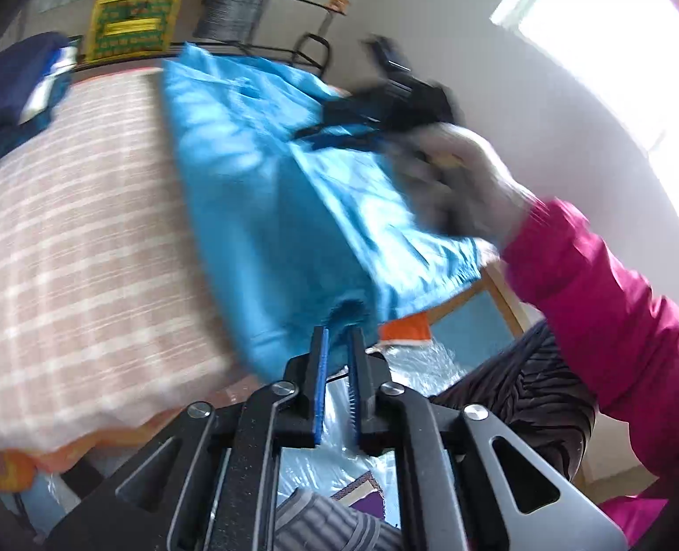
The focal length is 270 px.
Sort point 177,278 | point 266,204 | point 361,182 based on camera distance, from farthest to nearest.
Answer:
point 361,182 → point 266,204 → point 177,278

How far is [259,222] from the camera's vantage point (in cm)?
25.0

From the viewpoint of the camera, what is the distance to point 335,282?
0.831 feet

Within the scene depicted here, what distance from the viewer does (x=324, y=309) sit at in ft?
0.777

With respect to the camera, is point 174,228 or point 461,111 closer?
point 174,228

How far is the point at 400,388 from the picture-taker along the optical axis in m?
0.077

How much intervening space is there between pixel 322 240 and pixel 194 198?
0.134m

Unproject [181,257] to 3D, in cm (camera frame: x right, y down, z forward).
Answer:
(-14.1, -1.5, 21.5)

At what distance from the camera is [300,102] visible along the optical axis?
470mm

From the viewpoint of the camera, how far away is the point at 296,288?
0.243 metres

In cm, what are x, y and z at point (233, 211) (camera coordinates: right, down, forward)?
(-10.0, -6.0, 23.7)

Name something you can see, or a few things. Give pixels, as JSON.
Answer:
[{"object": "checked pink-and-white bed cover", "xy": [84, 252]}, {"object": "magenta sleeve", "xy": [600, 306]}]

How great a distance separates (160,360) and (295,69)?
65.4 centimetres

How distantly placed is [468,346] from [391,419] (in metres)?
0.987

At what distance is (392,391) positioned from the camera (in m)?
0.075

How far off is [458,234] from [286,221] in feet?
0.546

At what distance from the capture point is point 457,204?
0.658 ft

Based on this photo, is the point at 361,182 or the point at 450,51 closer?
the point at 361,182
